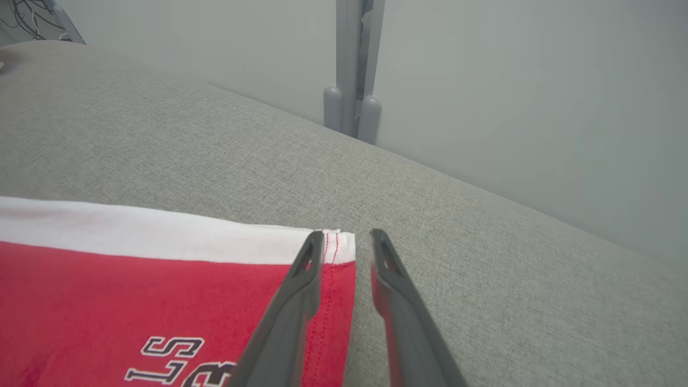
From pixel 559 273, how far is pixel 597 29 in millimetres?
304

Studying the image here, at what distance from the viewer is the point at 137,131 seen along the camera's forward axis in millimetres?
234

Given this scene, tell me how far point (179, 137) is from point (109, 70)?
20.0 centimetres

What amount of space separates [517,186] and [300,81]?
467mm

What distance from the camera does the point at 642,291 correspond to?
16.9cm

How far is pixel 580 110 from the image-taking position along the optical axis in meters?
0.342

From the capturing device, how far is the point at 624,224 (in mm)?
408

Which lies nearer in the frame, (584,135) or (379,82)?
(584,135)

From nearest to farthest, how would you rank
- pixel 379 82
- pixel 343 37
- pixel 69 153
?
1. pixel 69 153
2. pixel 343 37
3. pixel 379 82

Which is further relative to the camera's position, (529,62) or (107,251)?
(529,62)

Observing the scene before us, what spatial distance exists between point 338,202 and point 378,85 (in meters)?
0.373

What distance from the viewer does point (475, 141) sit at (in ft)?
1.494

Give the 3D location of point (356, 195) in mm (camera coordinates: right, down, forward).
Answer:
(9, -14, 201)

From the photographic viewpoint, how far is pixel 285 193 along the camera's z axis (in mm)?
198

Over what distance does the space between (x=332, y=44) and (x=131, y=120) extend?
34.3cm

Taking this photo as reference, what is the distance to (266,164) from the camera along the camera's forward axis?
0.216 m

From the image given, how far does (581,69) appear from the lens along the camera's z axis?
312 mm

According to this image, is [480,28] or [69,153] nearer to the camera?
[69,153]

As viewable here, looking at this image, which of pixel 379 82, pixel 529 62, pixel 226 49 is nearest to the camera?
pixel 529 62

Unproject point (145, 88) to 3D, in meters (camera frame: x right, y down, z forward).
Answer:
(-0.220, -0.140, 0.286)

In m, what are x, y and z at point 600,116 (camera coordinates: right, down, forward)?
(0.335, -0.129, 0.334)

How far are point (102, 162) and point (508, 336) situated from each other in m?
0.310

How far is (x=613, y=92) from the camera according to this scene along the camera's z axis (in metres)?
0.309
